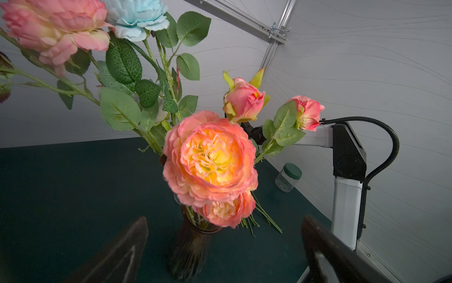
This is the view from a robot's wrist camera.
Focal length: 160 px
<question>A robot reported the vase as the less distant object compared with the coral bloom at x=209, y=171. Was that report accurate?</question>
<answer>no</answer>
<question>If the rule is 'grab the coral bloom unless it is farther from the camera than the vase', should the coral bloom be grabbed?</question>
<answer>yes</answer>
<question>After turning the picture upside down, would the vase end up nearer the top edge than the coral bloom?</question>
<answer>yes</answer>
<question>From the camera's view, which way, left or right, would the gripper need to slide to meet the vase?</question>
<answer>left</answer>
